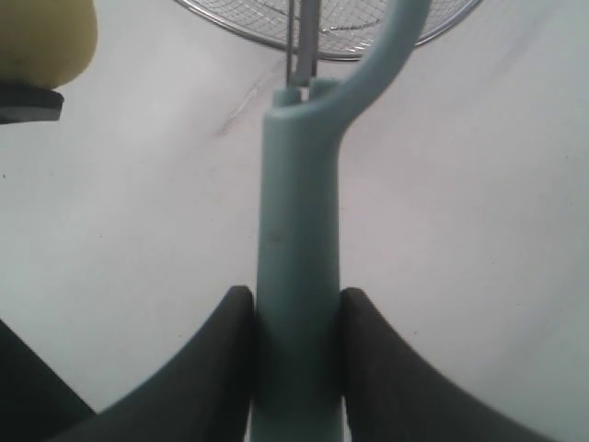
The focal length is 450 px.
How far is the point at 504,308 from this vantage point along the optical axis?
0.31 meters

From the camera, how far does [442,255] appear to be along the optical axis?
318 mm

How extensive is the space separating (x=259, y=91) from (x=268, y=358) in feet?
0.88

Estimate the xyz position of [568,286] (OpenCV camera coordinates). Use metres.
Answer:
(0.184, 0.057, 0.306)

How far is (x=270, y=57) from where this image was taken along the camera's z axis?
34.3cm

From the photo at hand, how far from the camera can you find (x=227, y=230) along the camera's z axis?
33.6 centimetres

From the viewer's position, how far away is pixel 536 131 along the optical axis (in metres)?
0.32

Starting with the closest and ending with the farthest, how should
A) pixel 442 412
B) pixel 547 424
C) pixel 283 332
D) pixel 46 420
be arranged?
pixel 442 412 → pixel 283 332 → pixel 547 424 → pixel 46 420

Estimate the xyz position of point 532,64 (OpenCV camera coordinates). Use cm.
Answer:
(16.7, -9.5, 32.0)

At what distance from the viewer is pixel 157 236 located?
34.2 centimetres

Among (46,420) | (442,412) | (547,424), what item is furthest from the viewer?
(46,420)

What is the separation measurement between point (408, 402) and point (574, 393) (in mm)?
301

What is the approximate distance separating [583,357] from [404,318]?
0.382 feet

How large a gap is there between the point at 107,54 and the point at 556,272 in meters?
0.36

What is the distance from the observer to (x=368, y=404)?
8.1 centimetres

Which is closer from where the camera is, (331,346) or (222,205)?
(331,346)

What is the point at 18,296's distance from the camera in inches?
13.85

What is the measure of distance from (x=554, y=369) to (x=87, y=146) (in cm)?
37.0

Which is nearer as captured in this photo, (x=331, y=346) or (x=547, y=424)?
(x=331, y=346)

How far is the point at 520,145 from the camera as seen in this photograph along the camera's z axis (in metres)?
0.32

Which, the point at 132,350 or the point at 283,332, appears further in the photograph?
the point at 132,350

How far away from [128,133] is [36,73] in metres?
0.20

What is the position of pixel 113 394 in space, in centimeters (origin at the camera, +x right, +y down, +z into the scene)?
(-13.2, 14.2, 33.6)
